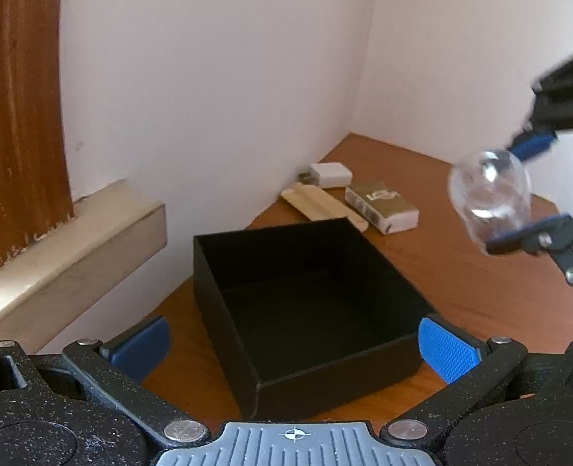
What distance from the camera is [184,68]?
0.643ft

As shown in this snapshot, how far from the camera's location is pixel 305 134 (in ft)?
1.429

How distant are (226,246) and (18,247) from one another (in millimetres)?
149

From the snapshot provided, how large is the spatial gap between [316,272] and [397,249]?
4.02 inches

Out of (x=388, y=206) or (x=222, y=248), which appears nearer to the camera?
(x=222, y=248)

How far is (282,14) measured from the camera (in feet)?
0.898

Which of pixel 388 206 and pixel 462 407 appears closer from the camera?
pixel 462 407

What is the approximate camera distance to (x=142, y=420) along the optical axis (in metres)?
0.063

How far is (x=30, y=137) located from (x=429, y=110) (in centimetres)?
59.1

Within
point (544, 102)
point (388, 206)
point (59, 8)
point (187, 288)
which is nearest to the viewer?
point (59, 8)

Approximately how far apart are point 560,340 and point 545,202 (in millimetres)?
358

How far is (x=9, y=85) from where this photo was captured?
0.307 ft

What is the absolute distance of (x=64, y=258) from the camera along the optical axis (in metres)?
0.124

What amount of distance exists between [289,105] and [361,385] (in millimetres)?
268

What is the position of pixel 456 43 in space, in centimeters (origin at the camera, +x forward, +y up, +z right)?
(50.3, 29.6, 26.4)

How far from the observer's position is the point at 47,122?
11.4 centimetres

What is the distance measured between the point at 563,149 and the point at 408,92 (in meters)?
0.281

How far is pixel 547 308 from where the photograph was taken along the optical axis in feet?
0.991

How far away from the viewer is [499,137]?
54.1cm

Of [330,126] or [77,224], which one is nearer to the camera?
[77,224]

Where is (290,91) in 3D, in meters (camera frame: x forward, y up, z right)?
(0.349, 0.135, 0.003)

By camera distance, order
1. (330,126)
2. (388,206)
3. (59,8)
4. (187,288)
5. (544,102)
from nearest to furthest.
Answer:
(59,8), (544,102), (187,288), (388,206), (330,126)

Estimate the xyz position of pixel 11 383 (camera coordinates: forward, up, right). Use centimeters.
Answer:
(7.5, -3.9, -7.2)
